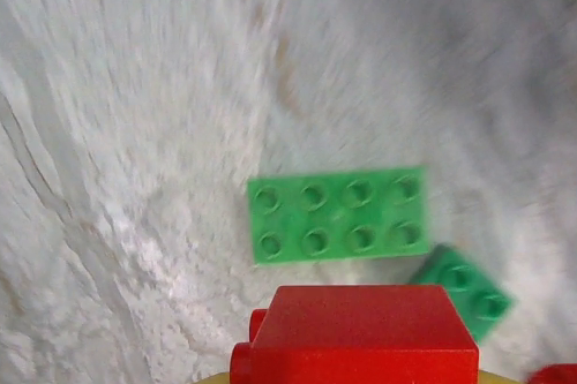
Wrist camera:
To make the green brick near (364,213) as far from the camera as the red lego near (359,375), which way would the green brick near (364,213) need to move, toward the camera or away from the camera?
toward the camera
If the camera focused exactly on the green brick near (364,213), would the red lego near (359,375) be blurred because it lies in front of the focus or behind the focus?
in front of the focus
